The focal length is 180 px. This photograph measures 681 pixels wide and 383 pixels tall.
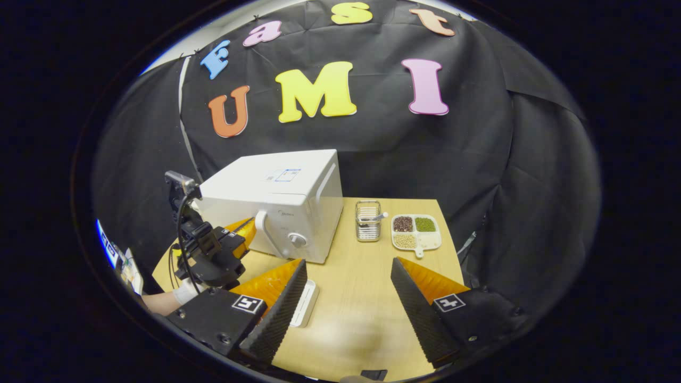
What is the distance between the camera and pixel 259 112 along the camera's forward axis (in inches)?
25.96

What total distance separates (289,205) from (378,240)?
32.2 centimetres

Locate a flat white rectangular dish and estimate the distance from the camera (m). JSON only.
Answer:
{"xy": [307, 302], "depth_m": 0.319}

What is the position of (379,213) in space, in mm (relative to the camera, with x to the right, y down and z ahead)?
(110, 60, 520)

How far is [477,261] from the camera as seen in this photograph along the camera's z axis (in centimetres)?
70.8

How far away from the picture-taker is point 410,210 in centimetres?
62.2

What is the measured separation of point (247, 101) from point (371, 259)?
0.946 metres

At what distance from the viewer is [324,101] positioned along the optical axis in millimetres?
611

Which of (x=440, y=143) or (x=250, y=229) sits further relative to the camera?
(x=440, y=143)

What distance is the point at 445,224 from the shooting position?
1.730 ft

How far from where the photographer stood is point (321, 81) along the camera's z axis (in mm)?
555

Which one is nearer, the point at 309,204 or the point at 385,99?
the point at 309,204

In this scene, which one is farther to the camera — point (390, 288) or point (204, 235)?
point (390, 288)

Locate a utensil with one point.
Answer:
(367,220)

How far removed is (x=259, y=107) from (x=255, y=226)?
681 mm

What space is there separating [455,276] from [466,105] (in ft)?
2.358

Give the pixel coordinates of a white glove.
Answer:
(185,291)

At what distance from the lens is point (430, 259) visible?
1.357 ft

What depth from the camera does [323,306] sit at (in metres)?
0.328

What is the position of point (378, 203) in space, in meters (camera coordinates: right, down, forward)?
(0.112, 0.027, 0.538)
